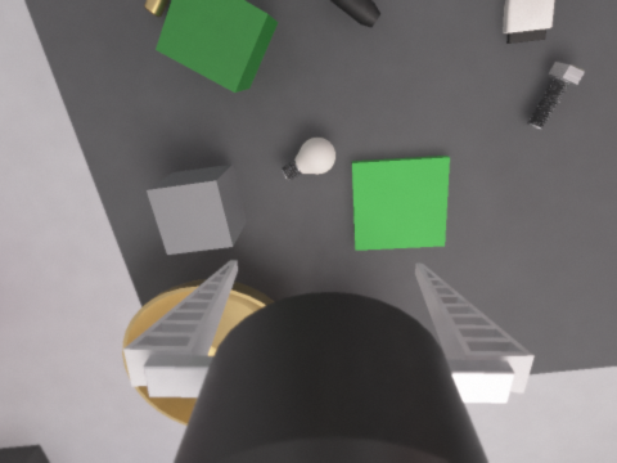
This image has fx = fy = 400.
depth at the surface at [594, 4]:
9.9 inches
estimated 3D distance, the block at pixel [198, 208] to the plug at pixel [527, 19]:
9.6 inches
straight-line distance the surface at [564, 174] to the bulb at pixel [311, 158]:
7.5 inches
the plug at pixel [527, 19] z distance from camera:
9.8 inches
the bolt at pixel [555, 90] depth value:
10.2 inches
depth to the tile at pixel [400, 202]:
11.9 inches
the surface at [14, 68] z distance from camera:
39.2 inches
